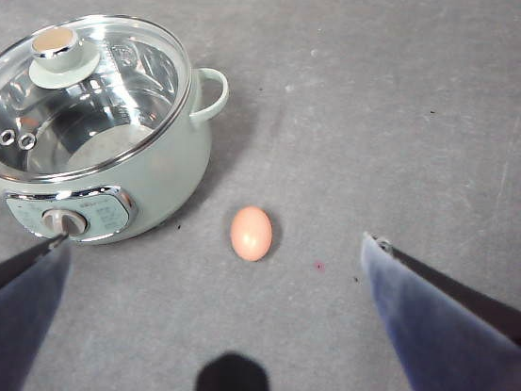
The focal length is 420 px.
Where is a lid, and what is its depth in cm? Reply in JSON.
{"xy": [86, 89], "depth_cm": 50.7}
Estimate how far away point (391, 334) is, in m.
0.117
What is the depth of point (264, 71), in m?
0.622
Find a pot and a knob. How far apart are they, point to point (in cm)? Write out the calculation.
Pot: at (84, 124), depth ≈ 52.8 cm
Knob: at (59, 220), depth ≈ 38.5 cm
Difference across the image ≈ 10.3 cm
Depth difference = 52.8 - 38.5 = 14.3 cm
Straight-line distance = √(difference across the image² + depth difference²) = √(10.3² + 14.3²) = 17.6 cm
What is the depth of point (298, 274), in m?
0.429
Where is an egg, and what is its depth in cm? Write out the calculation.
Location: (252, 226)
Edges: (251, 206), (251, 260)
Apparent span = 260 - 206 = 54 px
True span ≈ 5.5 cm
Depth = focal length · true span / apparent span = 420 · 5.5 / 54 = 42.8 cm
